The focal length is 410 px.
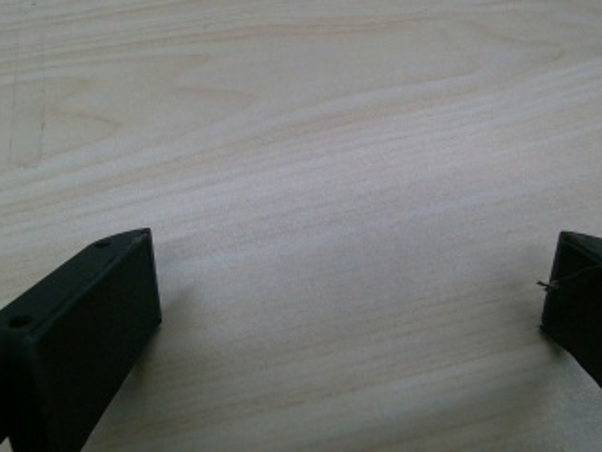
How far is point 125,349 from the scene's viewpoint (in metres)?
0.076

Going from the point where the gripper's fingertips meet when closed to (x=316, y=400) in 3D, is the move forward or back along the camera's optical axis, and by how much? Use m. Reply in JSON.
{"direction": "back", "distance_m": 0.021}

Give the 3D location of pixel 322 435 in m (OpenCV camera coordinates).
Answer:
(0.005, 0.046, 0.089)

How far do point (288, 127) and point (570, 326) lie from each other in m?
0.090

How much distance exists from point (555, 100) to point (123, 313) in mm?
138

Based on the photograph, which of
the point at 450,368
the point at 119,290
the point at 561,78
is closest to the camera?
the point at 119,290

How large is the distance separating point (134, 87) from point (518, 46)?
0.431 feet

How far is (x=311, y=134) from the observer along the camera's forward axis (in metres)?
0.124

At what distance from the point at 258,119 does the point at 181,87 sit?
3.0 cm

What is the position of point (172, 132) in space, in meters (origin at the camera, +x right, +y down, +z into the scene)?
(-0.039, -0.029, 0.126)

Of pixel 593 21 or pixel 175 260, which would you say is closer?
pixel 175 260

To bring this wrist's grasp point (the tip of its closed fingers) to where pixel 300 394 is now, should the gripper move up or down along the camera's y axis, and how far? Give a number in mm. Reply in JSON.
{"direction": "down", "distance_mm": 31}

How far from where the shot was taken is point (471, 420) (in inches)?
3.51

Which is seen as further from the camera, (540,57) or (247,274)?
(540,57)

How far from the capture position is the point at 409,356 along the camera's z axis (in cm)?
9.6

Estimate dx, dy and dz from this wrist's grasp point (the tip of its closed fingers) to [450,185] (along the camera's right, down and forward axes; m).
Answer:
(0.029, -0.019, 0.002)

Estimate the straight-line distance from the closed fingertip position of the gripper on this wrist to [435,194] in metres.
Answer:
0.029

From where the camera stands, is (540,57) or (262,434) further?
(540,57)

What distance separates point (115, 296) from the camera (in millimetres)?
72

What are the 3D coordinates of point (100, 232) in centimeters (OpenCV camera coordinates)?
(-5.5, 0.2, 11.3)

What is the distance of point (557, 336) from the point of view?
9.1cm

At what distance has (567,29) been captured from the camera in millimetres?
142

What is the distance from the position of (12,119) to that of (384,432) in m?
0.141

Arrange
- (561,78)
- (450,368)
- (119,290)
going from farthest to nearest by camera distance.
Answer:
(561,78) → (450,368) → (119,290)

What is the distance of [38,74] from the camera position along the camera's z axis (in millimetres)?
140

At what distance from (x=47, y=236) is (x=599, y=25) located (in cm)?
19.4

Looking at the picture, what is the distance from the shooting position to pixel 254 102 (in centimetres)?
13.1
